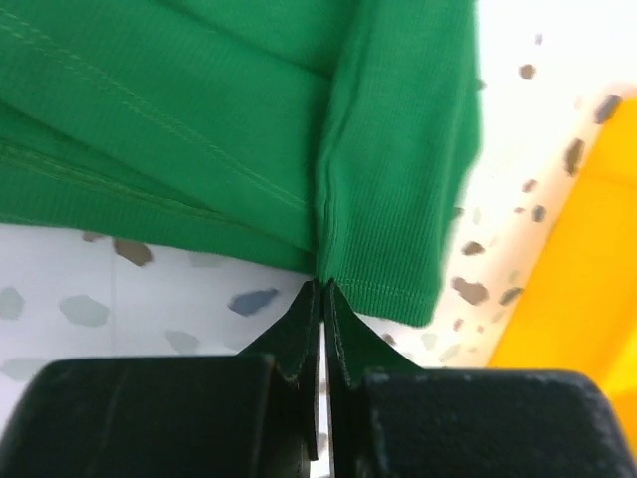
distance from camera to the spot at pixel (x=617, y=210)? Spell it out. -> seventeen centimetres
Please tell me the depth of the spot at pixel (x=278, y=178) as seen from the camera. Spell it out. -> thirteen centimetres
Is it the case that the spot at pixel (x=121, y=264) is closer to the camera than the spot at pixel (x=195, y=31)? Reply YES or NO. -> NO
